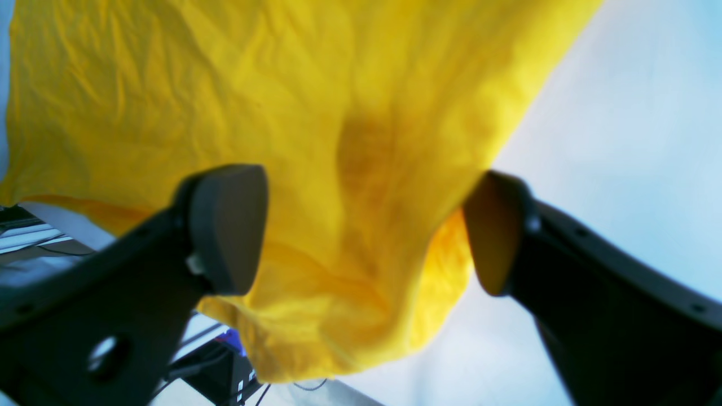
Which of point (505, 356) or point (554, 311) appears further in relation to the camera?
point (505, 356)

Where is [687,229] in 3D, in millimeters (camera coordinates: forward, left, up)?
(109, -117, -9)

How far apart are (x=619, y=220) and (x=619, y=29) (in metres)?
0.070

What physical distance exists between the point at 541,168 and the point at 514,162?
0.035 ft

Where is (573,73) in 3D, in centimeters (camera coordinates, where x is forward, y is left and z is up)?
(11.6, -8.0, 4.9)

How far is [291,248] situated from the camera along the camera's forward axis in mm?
143

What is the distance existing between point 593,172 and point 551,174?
0.047ft

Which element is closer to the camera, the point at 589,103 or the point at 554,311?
the point at 554,311

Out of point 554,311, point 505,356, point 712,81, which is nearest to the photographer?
point 554,311

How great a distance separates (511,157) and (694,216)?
64 mm

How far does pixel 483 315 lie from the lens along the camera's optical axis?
0.148 meters

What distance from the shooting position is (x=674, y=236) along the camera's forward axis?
0.111m

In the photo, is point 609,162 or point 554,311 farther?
point 609,162

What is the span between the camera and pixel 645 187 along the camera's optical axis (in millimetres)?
113

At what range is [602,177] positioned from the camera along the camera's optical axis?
0.388 feet

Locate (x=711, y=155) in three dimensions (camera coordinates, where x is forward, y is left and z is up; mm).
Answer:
(103, -119, 16)

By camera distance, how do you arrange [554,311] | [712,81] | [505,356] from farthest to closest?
[505,356]
[712,81]
[554,311]

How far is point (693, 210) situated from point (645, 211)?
1.3cm

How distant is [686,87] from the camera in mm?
102

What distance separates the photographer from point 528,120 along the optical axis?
126 millimetres

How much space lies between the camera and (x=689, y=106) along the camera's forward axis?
0.103m

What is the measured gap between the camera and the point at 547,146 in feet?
0.410
